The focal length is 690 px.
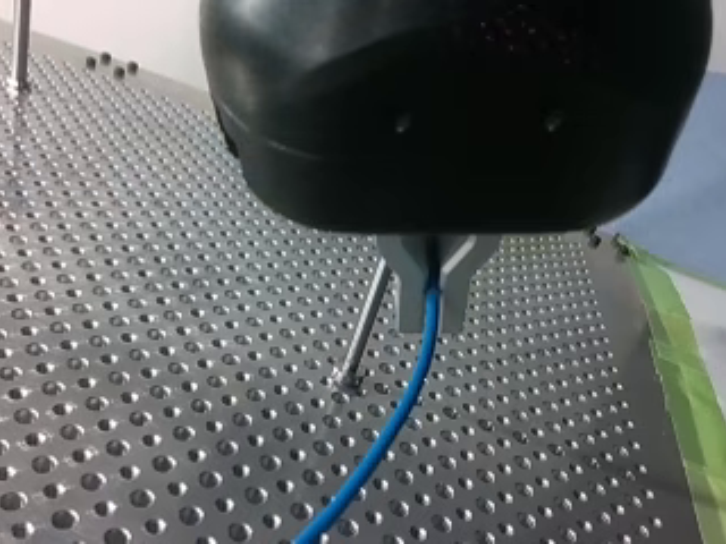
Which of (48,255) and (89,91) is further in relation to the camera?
(89,91)

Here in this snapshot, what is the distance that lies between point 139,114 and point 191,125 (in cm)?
4.5

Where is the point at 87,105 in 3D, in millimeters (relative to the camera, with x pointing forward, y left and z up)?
(598, 234, 142)

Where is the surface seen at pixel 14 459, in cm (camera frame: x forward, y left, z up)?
(26.5, 13.3, -7.2)

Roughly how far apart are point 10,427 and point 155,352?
79mm

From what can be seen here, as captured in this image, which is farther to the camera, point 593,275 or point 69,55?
point 69,55

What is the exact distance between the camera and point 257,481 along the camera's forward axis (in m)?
0.289

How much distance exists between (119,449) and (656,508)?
26.5 cm

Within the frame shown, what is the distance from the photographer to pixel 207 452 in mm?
296

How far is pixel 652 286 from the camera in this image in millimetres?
624

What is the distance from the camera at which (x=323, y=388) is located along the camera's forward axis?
357 mm

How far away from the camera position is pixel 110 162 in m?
0.517

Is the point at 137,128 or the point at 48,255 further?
the point at 137,128

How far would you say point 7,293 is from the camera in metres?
0.350

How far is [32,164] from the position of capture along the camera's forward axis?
1.566ft

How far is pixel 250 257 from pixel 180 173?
0.124m

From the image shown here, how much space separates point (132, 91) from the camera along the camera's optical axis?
2.169 feet

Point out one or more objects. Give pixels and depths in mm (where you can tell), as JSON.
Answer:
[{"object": "post", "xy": [364, 325], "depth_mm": 352}, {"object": "tabletop", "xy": [57, 341], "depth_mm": 330}, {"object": "thin blue cable", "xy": [402, 413]}]
